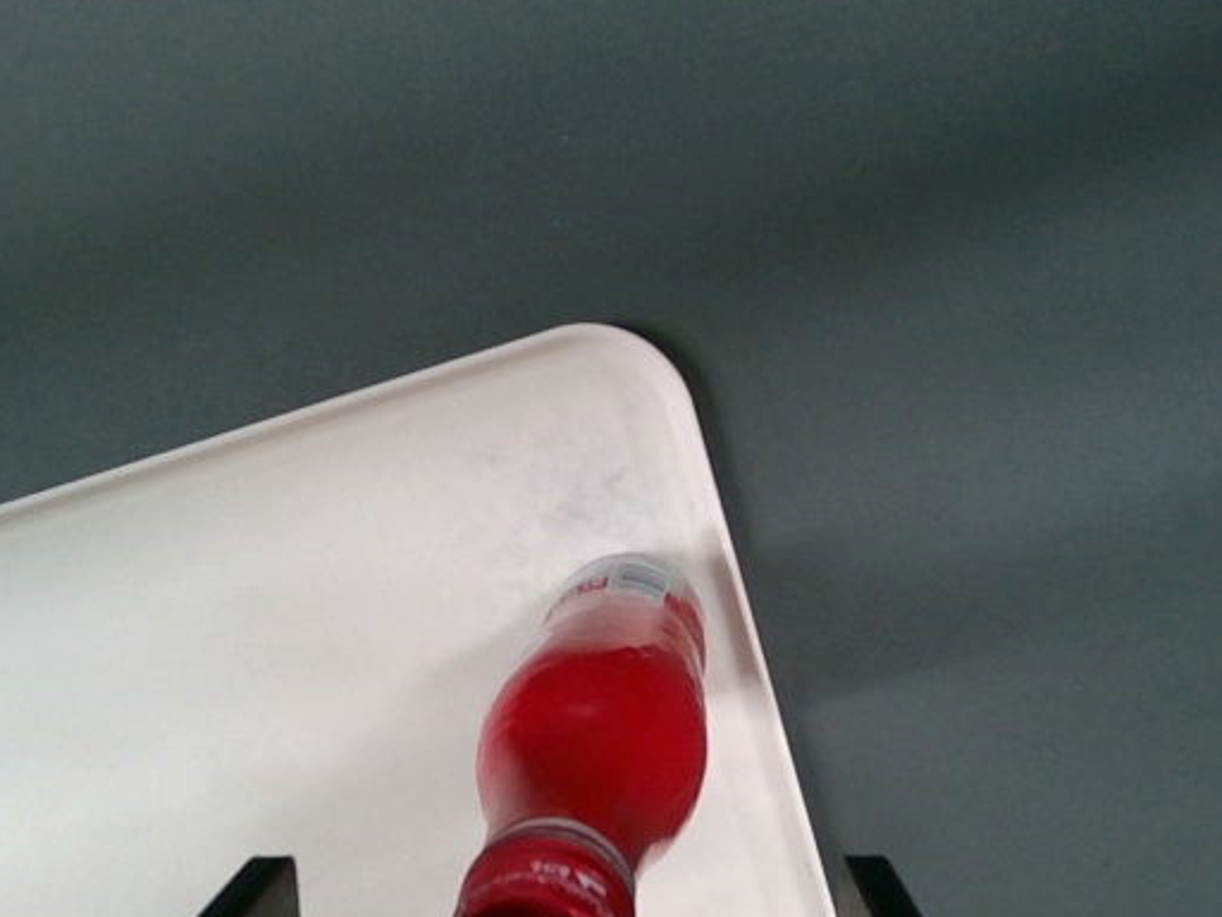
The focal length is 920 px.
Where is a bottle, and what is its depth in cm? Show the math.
Pixel: (593, 743)
Endpoints: (478, 756), (672, 837)
Size in pixels = sqrt((672 - 478)^2 + (837 - 756)^2) = 210 px
True size: about 4.4 cm
Depth = focal length * true size / size in pixels = 920 * 4.4 / 210 = 19.3 cm
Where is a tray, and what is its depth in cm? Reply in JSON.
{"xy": [132, 679], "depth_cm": 32.1}
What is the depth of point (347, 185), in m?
0.285
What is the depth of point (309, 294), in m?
0.292
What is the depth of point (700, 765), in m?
0.202
